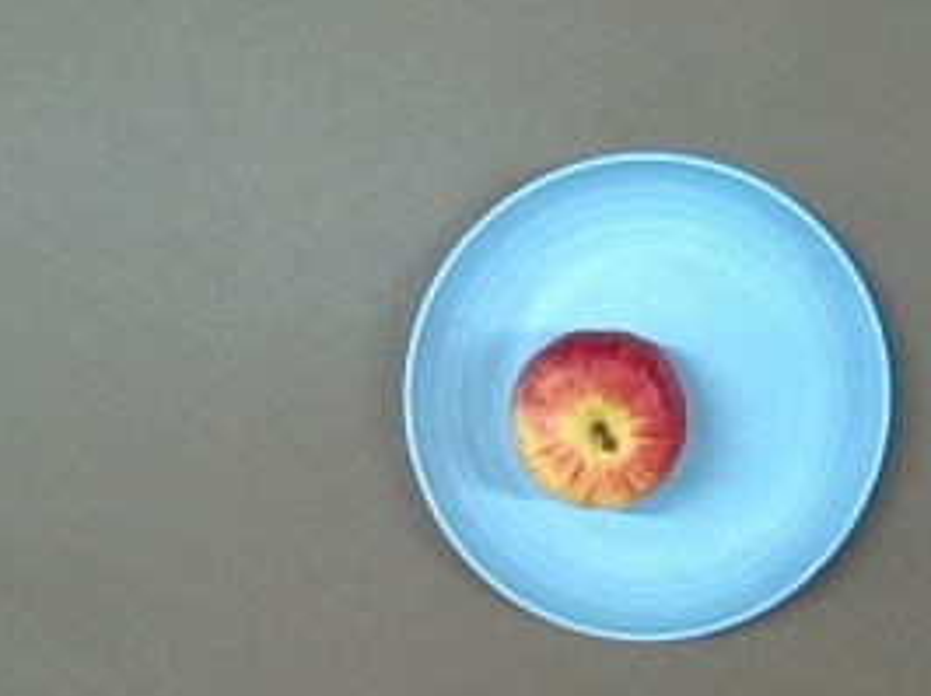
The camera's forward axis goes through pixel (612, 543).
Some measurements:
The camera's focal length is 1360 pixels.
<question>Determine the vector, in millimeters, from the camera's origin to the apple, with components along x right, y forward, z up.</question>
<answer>(-6, 514, 51)</answer>
